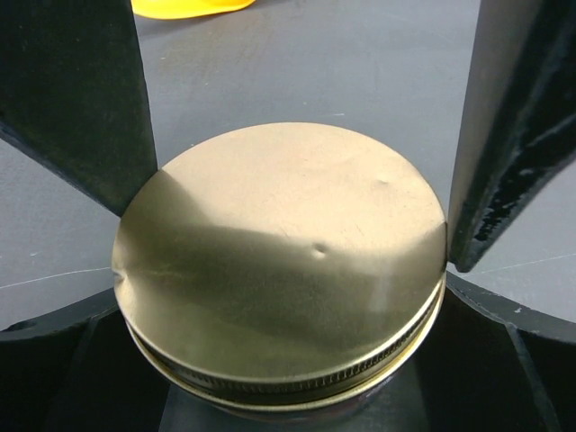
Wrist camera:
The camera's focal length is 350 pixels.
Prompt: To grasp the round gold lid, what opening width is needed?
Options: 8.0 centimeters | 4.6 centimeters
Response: 8.0 centimeters

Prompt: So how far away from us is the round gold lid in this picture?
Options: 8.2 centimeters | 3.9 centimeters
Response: 8.2 centimeters

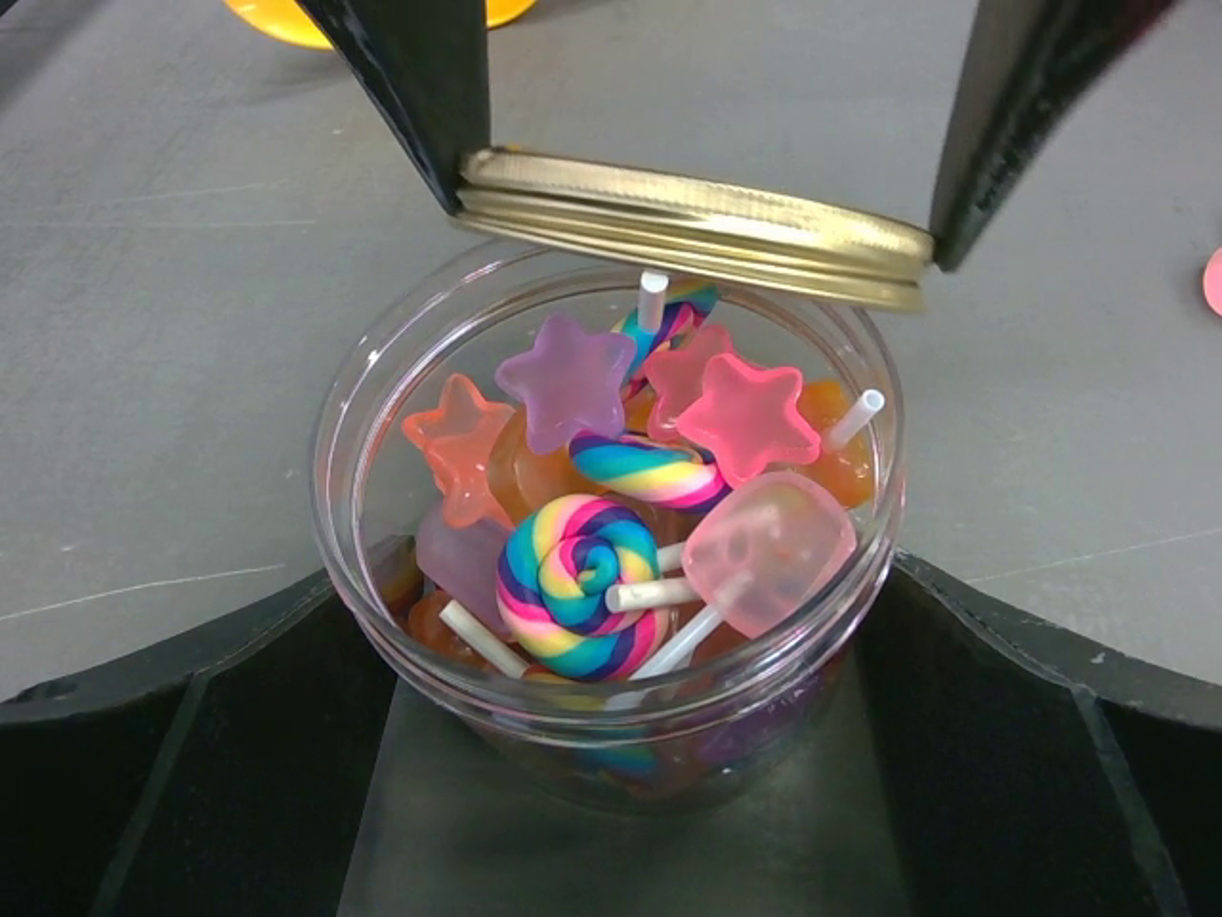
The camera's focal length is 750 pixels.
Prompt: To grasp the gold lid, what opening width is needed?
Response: 1.2 centimeters

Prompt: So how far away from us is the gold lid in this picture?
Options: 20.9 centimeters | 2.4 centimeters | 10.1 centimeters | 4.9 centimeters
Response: 10.1 centimeters

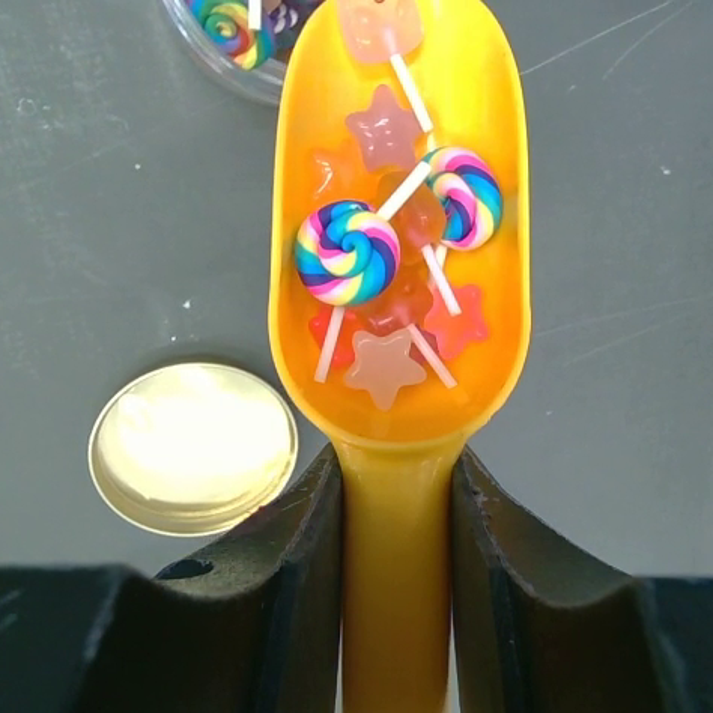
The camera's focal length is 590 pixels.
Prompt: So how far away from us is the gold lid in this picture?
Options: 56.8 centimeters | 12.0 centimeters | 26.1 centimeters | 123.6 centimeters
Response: 26.1 centimeters

